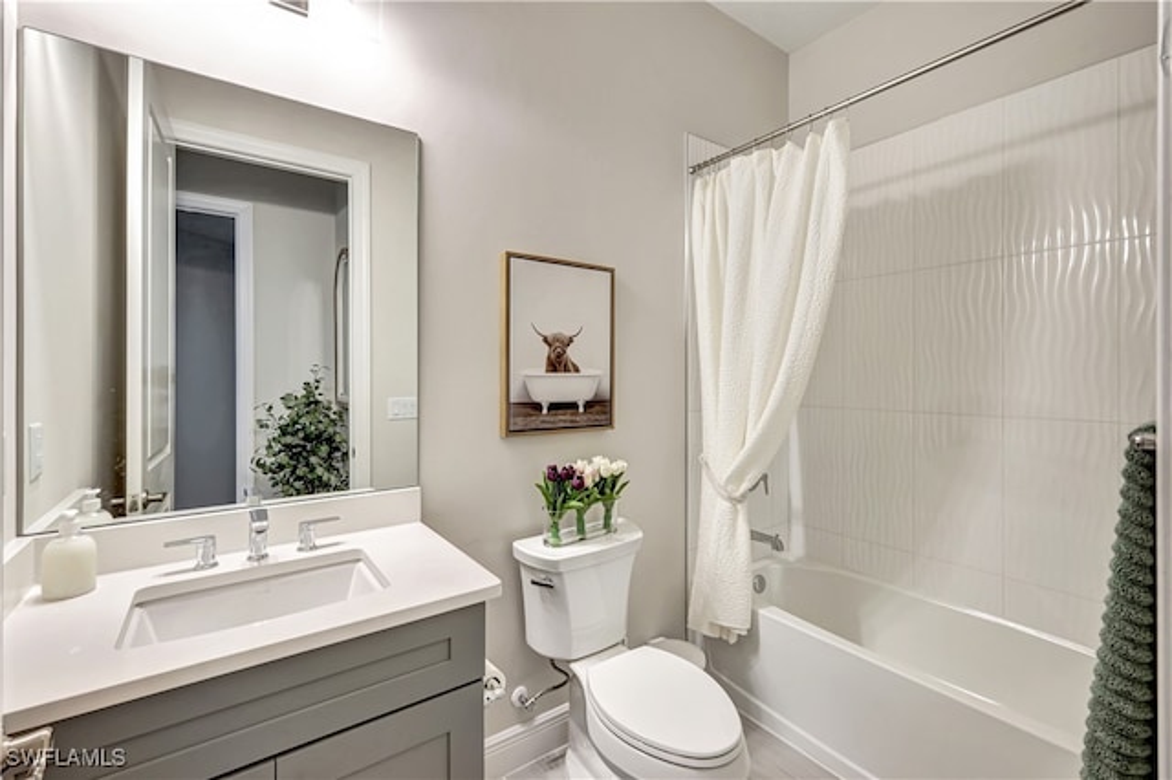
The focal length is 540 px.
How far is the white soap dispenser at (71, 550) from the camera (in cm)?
103.0
